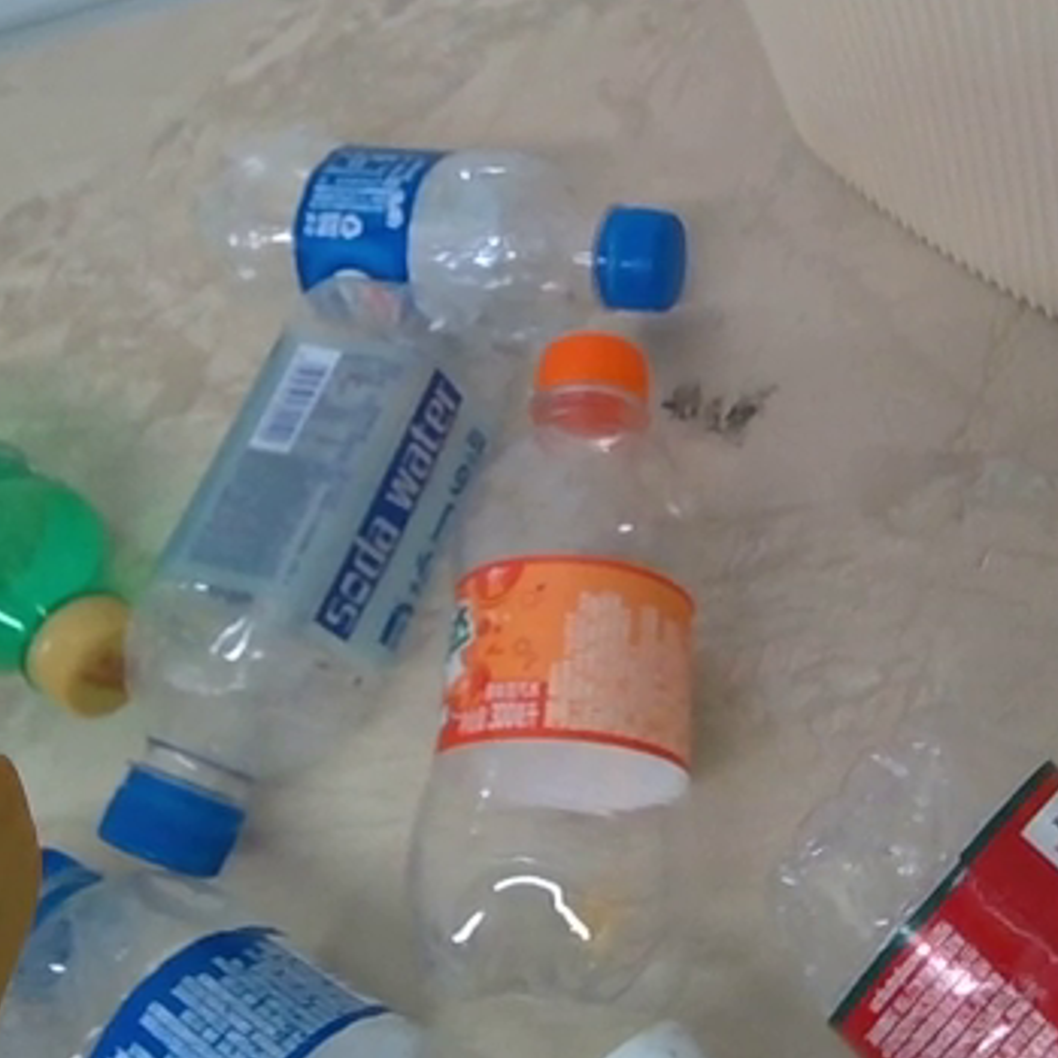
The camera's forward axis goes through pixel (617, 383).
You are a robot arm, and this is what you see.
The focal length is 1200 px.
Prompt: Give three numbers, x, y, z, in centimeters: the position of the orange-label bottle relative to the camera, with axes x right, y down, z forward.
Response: [-1.0, 5.6, 25.4]

